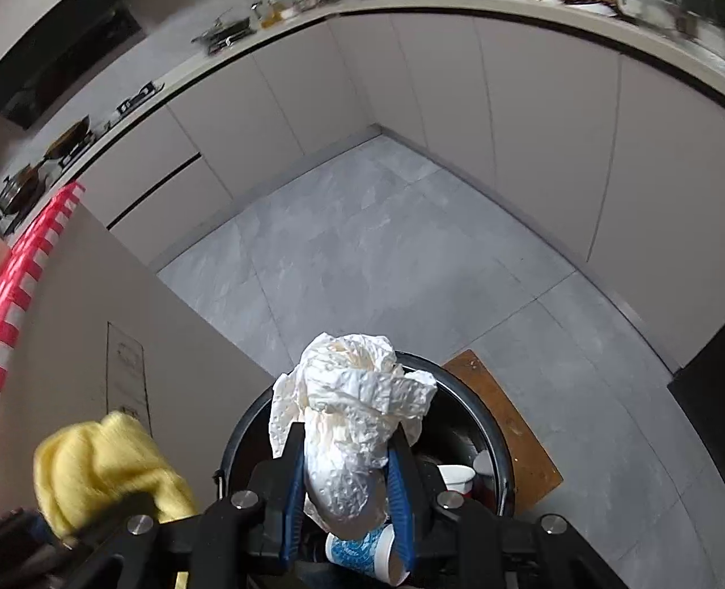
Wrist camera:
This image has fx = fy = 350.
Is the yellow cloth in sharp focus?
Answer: No, it's somewhat blurred.
i need the depth for the bin at (476, 406)
Answer in a sentence.
Answer: As far as I can tell, the bin at (476, 406) is 244 mm from the camera.
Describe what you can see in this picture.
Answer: A gripper holds a crumpled white piece of material over a round black container with paper cups in it, in a kitchen with pale cabinets and a grey tiled floor.
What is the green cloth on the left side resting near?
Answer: The cloth on the left is yellow, not green, and it's near the side of a pale box-like surface.
Could you estimate how far point (326, 391) is from the camera? Answer in a sentence.
Answer: In camera coordinates, point (326, 391) has a depth of 92 mm.
Which has the larger distance to the camera, the crumpled paper at (348, 435) or point (63, 182)? Answer in a sentence.
Answer: Given the crumpled paper at (348, 435) and point (63, 182), the farther one from the lens is point (63, 182).
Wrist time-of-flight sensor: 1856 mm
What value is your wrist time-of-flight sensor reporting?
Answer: It's reporting 1856 mm.
